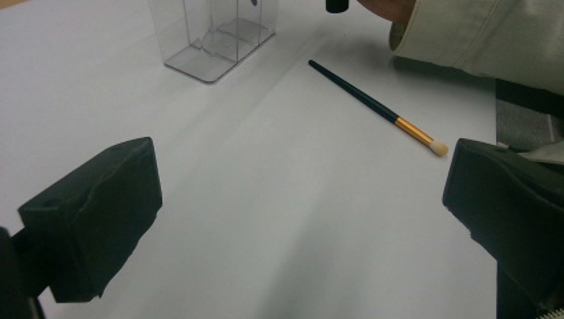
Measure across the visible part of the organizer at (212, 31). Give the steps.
Real size ~ 10.6 cm
Edge pixels: (158, 41), (264, 41)
Size in pixels = 264 - 158 = 106 px
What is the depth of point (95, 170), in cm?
6.5
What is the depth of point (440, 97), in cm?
29.0
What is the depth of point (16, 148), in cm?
19.8
